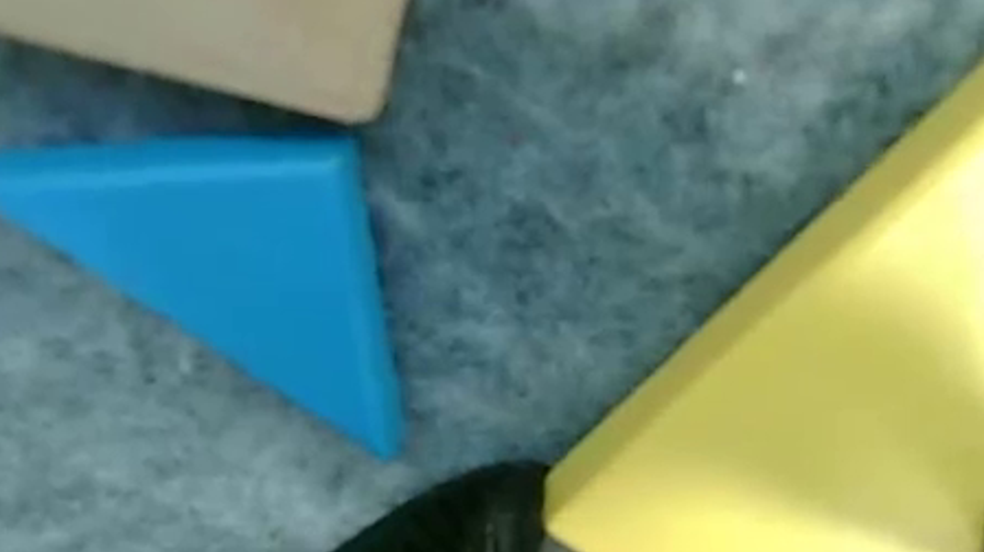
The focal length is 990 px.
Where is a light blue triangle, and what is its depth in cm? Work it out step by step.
Pixel: (231, 237)
Edges: (175, 321), (292, 137)
Apparent span = √((292 − 175)² + (321 − 137)²) = 218 px
Actual span ≈ 2.1 cm
Distance = focal length × actual span ÷ apparent span = 990 × 2.1 ÷ 218 = 9.5 cm
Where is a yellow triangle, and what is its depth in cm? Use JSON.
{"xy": [831, 428], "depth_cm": 9.9}
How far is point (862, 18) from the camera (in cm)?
8.7
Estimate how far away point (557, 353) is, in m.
0.104
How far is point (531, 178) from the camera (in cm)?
9.4
